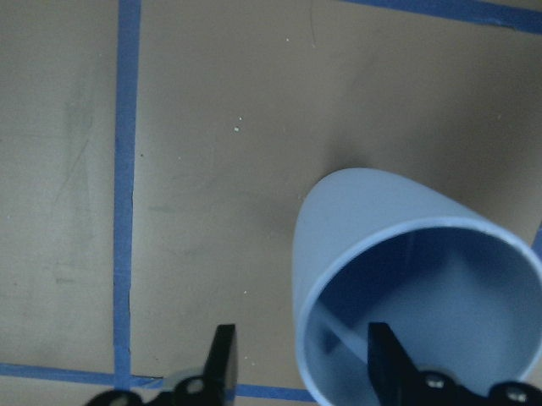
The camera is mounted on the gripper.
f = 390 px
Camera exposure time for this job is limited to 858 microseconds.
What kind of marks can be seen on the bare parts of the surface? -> The surface has faint scuffs and small specks.
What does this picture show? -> A pale blue cup lies tipped on its side on a greyish-brown surface marked with blue tape, with dark gripper fingers at the bottom edge.
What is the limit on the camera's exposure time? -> The exposure time is limited to 858 microseconds.
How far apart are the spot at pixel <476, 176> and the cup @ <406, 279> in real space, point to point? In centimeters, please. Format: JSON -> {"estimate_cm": 7.0}
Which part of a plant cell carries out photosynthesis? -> The chloroplast
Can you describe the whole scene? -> A plain, light blue cup-like container rests on its side on a greyish-brown surface, with its open end facing the lower right. Strips of blue tape form straight lines across the surface. Two dark gripper fingers reach in from the bottom, one of them in front of the container's opening.
